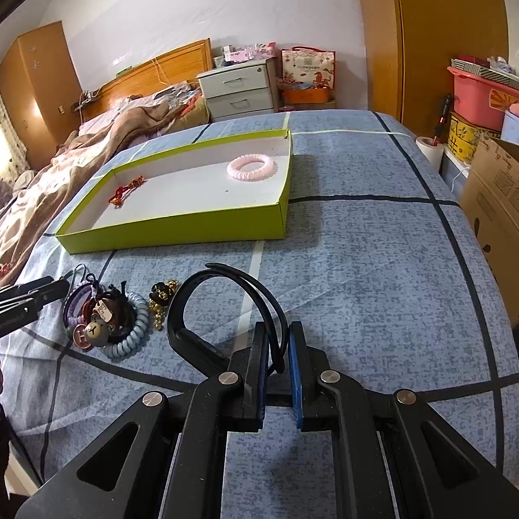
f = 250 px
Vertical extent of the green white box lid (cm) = 3.2
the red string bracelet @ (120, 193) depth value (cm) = 27.3
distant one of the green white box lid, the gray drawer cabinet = gray drawer cabinet
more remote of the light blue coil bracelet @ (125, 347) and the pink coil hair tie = pink coil hair tie
